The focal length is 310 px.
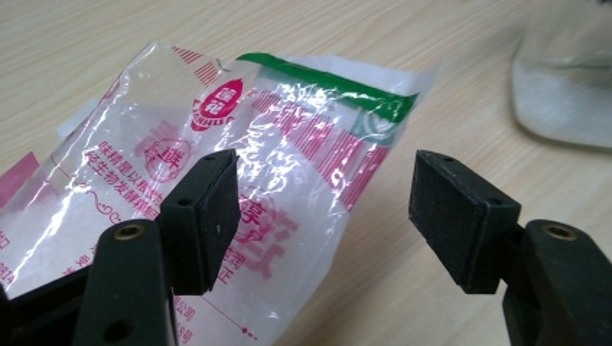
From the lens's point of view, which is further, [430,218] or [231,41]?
[231,41]

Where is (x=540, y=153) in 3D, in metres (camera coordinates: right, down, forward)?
(0.115, -0.010, 0.152)

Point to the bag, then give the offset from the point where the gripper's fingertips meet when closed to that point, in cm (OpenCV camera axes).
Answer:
[273,160], offset (-2.2, -0.7, 0.6)

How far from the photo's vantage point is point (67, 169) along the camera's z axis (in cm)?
11.1

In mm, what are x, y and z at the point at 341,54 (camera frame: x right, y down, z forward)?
(23, -77, 203)

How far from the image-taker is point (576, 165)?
14.7 centimetres

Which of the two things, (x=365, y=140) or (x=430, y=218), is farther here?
(x=365, y=140)

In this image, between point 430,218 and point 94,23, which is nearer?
point 430,218

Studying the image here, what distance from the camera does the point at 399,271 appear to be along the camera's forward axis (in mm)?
129

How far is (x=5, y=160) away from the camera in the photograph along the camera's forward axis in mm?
180

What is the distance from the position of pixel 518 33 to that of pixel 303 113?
17.0 centimetres

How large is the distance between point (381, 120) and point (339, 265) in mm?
63

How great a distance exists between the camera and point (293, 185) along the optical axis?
0.113 m

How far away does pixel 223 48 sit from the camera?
217mm

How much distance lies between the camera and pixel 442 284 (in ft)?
0.409

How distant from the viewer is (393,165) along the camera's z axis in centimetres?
15.6

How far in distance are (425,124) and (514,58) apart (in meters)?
0.079

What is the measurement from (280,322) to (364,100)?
8.4 centimetres
